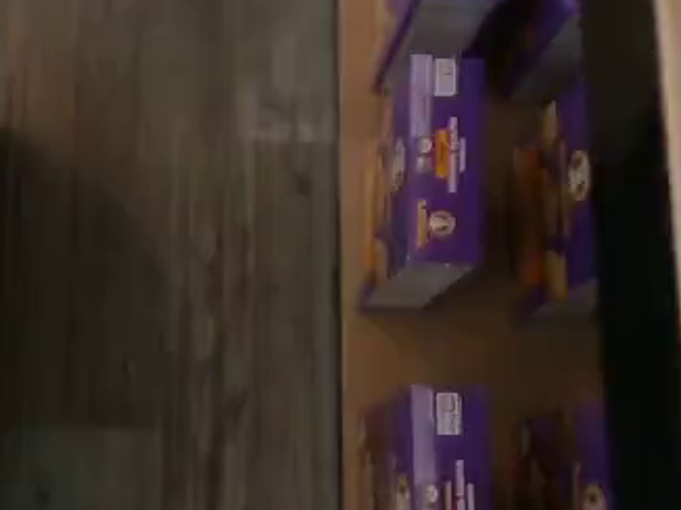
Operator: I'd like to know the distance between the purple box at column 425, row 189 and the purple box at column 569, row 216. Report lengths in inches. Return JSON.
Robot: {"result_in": 4.9}
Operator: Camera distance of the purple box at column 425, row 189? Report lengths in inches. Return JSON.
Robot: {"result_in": 31.3}
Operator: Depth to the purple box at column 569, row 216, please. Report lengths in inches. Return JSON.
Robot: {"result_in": 33.5}
